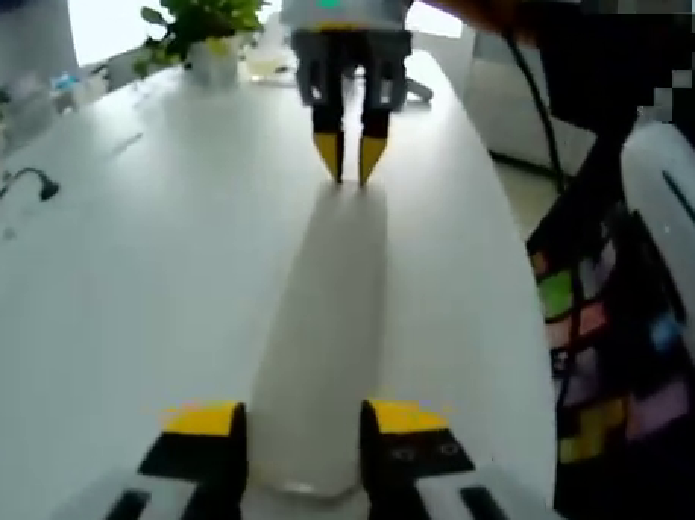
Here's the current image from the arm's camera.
- Relative to the camera, is the white case located at 320,311 nearer than the spot at pixel 166,275?
- yes
- Work out how far the white table located at 116,281 is from the white case located at 320,311.
- 17.8 cm
- Figure out whether the spot at pixel 47,337 or the spot at pixel 310,141 is nearer the camera.
- the spot at pixel 47,337
- camera to the white table located at 116,281 distance pls
- 21.1 cm
- Compute the depth of the spot at pixel 166,11 in camera coordinates.
- 61.4 cm
- What's the 3D distance the spot at pixel 537,270 to the spot at pixel 149,143?
- 56.7 cm
